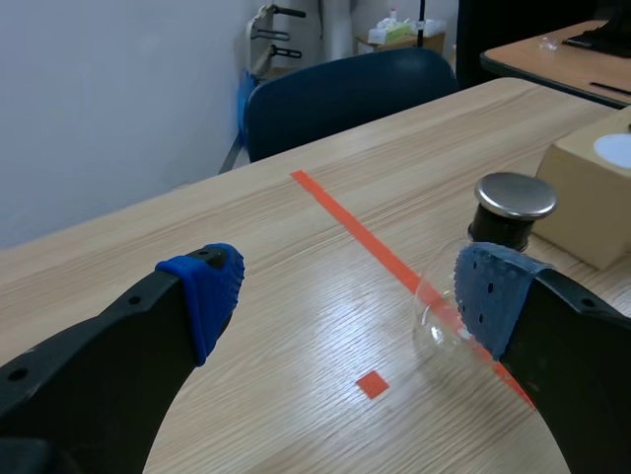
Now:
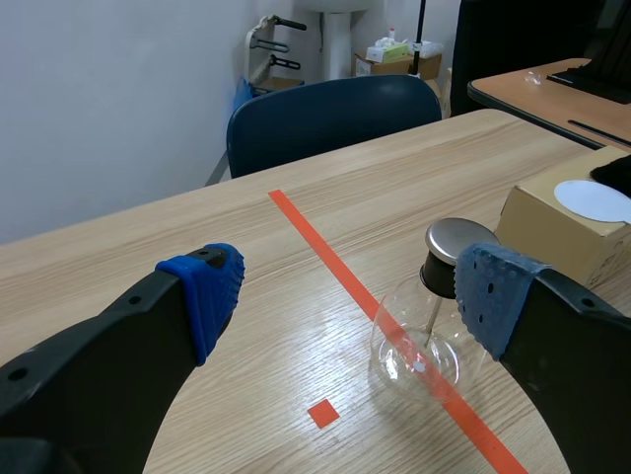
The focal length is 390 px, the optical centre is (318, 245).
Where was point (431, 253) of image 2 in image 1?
[482, 207]
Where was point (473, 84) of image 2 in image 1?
[486, 54]
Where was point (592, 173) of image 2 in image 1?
[628, 127]
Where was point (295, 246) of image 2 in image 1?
[324, 223]
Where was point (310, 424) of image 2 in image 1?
[360, 395]
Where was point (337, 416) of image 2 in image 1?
[387, 386]
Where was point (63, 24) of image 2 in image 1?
[68, 22]
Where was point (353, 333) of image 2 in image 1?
[393, 304]
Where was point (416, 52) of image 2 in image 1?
[420, 31]
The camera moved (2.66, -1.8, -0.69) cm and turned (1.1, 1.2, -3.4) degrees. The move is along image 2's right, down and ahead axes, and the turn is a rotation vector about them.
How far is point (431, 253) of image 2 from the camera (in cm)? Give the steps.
Same point in image 1: (482, 207)
Lens distortion: small
With the camera's turn undone = (482, 207) rotated by (-1.1, -1.2, 3.4) degrees = (474, 224)
Parallax in x = 474 - 431 = 43 px
Pixels from centre = 474 - 318 = 156 px
Depth = (focal length * move right - pixels from centre * move ahead) / parallax = (390 * 2.66 - 156 * (-0.69)) / 43 = (1037.4 - (-107.64)) / 43 = 1145.04 / 43 = 26.6 cm
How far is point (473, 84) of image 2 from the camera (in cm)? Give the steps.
Same point in image 1: (486, 54)
Lens distortion: small
With the camera's turn undone = (486, 54) rotated by (-1.1, -1.2, 3.4) degrees = (486, 75)
Parallax in x = 486 - 473 = 13 px
Pixels from centre = 486 - 318 = 168 px
Depth = (focal length * move right - pixels from centre * move ahead) / parallax = (390 * 2.66 - 168 * (-0.69)) / 13 = (1037.4 - (-115.92)) / 13 = 1153.32 / 13 = 88.7 cm
